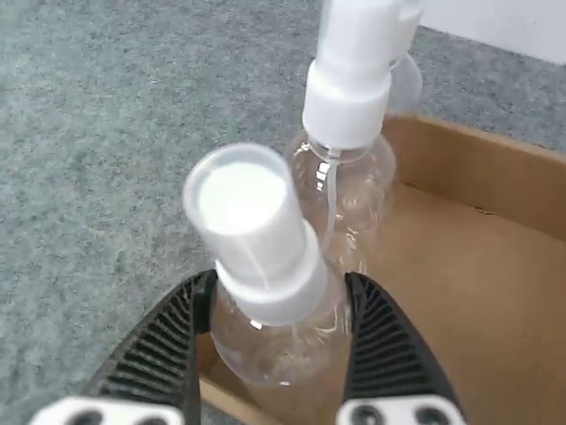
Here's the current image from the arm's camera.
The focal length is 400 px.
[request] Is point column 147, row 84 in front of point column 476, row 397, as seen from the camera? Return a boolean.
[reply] False
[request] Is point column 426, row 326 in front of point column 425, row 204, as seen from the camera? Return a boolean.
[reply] True
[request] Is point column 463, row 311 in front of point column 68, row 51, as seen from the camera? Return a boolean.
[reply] True
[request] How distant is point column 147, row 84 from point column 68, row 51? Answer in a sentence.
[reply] That's roughly 9.5 cm.
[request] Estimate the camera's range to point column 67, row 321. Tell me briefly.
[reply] About 23.8 cm.
